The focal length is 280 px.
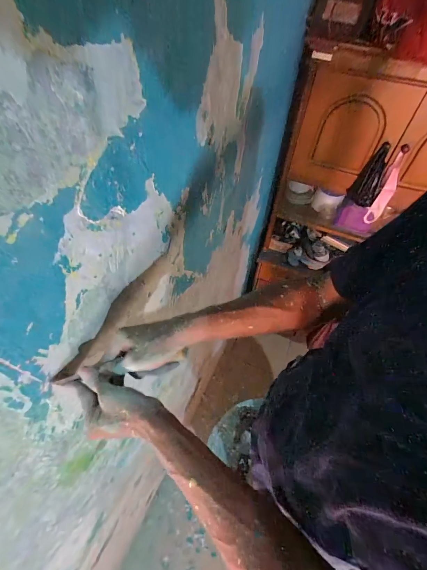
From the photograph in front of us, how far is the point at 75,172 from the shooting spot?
275 mm

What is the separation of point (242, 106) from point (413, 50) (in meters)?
0.59

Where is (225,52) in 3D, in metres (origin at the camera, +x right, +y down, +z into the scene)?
(0.021, -0.411, 0.487)

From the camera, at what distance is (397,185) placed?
110.0 centimetres

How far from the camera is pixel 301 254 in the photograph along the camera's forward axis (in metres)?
1.55

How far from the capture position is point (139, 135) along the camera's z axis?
1.107 ft

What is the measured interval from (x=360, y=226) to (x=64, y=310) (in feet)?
4.82

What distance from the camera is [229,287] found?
1.74 metres

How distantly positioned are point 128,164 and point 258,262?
140.5 centimetres

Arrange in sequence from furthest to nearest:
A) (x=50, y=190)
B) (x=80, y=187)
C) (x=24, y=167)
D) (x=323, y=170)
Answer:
(x=323, y=170)
(x=80, y=187)
(x=50, y=190)
(x=24, y=167)

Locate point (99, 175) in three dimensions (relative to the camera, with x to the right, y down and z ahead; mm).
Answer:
(-125, -120, 303)

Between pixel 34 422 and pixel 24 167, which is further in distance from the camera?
pixel 34 422

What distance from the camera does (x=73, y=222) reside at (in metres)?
0.30

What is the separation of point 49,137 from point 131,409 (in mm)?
297

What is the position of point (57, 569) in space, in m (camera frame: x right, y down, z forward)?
(-0.353, 0.645, 0.624)

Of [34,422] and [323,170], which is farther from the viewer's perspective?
[323,170]

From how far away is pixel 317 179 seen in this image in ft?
4.47

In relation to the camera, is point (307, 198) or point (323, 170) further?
point (307, 198)

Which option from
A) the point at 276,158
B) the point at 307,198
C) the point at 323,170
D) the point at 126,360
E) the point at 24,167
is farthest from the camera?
the point at 307,198

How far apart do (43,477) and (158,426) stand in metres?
0.26

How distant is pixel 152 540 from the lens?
152.4 cm

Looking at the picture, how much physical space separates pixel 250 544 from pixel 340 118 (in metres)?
1.35

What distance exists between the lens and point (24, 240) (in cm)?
25.0
